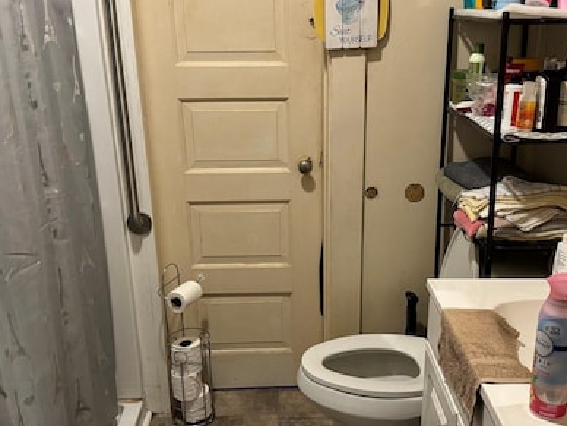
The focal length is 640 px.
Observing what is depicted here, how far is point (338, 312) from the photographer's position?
235 centimetres

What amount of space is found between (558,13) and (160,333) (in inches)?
67.1

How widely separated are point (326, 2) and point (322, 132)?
47 centimetres

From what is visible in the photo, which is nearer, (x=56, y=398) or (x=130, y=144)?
(x=56, y=398)

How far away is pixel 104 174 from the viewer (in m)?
2.19

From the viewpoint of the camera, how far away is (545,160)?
79.2 inches

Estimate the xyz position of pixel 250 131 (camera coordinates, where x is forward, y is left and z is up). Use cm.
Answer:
(232, 12, 29)

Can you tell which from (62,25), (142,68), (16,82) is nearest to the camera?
(16,82)

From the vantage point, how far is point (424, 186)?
2.23 metres

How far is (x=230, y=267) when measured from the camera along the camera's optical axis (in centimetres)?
246

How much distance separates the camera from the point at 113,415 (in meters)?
2.25

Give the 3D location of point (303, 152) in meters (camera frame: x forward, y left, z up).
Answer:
(2.34, -0.07, 0.22)

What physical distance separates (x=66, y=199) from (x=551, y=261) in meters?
1.38

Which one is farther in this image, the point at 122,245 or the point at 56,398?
the point at 122,245

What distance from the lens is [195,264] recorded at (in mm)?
2460

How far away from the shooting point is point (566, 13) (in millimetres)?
1505

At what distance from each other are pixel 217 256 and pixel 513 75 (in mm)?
1280

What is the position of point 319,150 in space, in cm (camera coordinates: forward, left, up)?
(234, -13, 23)

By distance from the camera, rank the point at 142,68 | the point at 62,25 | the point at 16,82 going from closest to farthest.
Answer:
the point at 16,82, the point at 62,25, the point at 142,68

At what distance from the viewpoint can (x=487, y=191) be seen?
1793 millimetres

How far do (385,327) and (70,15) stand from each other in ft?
4.92

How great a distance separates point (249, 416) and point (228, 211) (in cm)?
80
